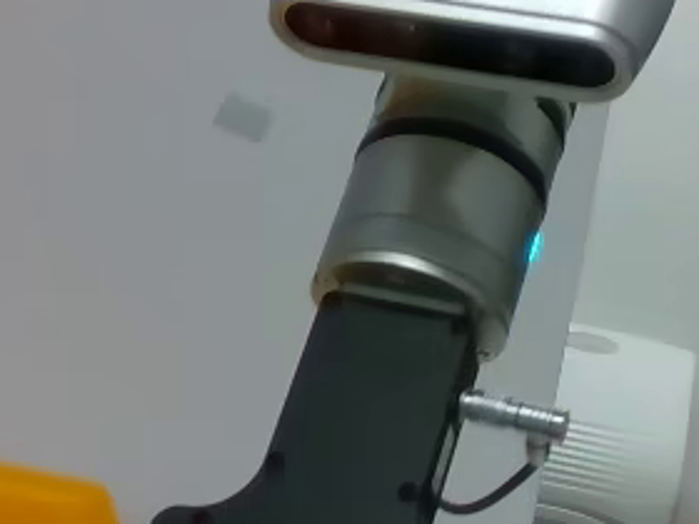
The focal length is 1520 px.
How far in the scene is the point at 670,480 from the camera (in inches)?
106.61

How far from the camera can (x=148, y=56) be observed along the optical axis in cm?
86.5

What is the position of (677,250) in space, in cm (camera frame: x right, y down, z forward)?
(61.9, -2.1, 288.5)

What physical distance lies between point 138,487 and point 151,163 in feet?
0.623

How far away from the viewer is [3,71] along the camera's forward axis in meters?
0.871

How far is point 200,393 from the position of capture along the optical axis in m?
0.878

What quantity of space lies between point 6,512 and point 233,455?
0.358 meters

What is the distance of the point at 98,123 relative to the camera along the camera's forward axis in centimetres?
87.0

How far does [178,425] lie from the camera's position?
2.887 feet

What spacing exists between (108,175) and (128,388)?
12.4cm

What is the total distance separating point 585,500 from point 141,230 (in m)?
2.002

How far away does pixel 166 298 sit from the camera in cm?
87.5

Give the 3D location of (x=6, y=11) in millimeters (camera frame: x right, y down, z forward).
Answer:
(-195, -142, 868)

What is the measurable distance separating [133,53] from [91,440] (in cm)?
22.6

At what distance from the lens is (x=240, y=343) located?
87.4 centimetres

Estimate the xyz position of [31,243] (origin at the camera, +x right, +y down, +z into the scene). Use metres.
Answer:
(-0.184, -0.011, 0.878)

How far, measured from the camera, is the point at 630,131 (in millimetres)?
2877

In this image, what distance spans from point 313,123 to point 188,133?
7.2 centimetres
